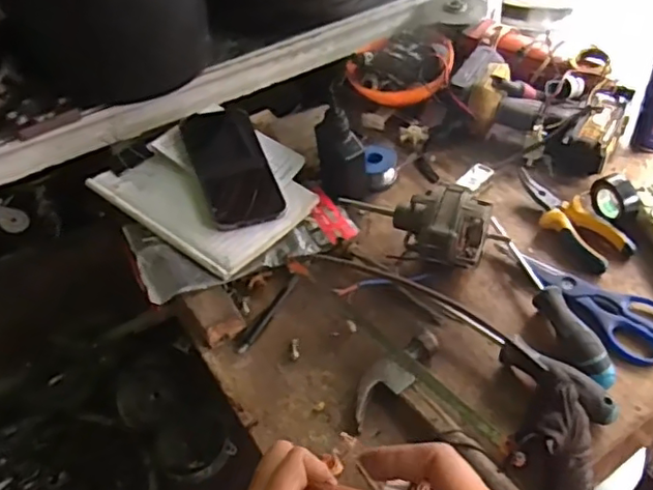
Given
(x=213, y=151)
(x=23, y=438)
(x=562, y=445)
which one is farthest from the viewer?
(x=213, y=151)

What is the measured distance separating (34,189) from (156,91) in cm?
27.5

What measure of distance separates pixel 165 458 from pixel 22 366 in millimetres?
245

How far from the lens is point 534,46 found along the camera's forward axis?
834 mm

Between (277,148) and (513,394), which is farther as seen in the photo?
(277,148)

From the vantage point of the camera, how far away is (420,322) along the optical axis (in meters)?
0.618

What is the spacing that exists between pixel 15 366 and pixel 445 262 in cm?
64.0

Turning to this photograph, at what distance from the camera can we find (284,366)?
24.04 inches

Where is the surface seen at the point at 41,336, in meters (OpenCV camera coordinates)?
(-0.395, 0.129, 0.918)

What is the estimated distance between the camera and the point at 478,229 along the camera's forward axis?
0.628 meters

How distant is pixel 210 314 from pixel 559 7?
754 millimetres

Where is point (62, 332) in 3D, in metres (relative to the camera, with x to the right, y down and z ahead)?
(-0.371, 0.124, 0.928)

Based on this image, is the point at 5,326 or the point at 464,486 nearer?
the point at 464,486

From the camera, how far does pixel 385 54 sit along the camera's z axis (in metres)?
0.825

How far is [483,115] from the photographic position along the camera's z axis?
0.776 metres

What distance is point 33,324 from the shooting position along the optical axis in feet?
2.973

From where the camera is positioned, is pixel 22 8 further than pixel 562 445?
Yes

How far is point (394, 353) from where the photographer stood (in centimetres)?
57.2

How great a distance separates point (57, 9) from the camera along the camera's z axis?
74.5cm

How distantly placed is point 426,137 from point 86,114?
41.2cm

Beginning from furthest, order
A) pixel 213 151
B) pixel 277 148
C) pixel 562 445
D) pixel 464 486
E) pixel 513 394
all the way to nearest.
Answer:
1. pixel 213 151
2. pixel 277 148
3. pixel 513 394
4. pixel 562 445
5. pixel 464 486

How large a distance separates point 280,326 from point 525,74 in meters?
0.490

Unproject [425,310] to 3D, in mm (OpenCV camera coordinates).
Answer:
(103, 67, 628)
